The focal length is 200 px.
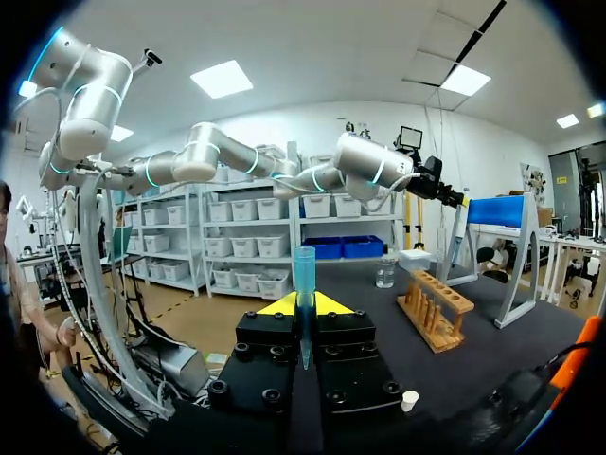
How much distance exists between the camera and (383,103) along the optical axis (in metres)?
2.430

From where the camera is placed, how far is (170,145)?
9.324 ft

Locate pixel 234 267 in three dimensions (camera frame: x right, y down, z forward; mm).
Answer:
(-1001, 637, 2579)

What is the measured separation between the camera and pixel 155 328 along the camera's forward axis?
665 mm

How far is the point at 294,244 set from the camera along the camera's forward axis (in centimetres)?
209.6

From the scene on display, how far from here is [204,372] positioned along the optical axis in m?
0.752

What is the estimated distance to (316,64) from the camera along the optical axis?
1.724m

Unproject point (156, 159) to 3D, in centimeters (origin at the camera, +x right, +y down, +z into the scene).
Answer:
(-52.1, -21.4, 52.5)

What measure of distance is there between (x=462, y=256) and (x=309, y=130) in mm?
2880

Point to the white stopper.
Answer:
(407, 401)

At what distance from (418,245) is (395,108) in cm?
198.1

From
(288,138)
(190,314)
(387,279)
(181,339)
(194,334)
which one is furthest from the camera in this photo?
(288,138)

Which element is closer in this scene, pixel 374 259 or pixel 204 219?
pixel 374 259

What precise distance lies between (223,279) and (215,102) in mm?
2439

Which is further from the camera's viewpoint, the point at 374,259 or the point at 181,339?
the point at 374,259

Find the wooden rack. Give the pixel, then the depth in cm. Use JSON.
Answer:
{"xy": [437, 307], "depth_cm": 27.2}

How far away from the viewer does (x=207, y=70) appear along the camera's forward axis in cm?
151.1

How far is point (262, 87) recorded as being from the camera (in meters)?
2.115

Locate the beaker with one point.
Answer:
(385, 273)

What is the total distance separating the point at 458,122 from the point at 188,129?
4598 mm
